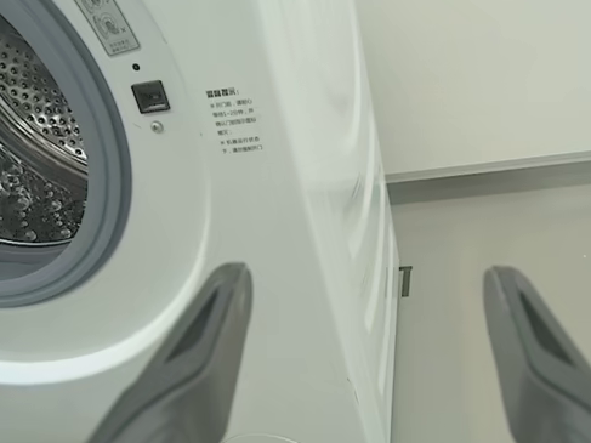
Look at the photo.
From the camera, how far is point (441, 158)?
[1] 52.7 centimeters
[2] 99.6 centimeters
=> [2]
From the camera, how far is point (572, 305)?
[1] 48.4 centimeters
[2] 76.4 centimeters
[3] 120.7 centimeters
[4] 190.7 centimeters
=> [2]
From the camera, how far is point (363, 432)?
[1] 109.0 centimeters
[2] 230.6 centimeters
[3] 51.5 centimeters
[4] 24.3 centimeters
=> [3]
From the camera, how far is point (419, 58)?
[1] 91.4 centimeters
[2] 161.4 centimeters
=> [1]
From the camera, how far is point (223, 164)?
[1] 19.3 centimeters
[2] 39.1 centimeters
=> [2]
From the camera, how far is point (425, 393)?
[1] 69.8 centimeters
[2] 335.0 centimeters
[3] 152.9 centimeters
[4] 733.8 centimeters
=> [1]
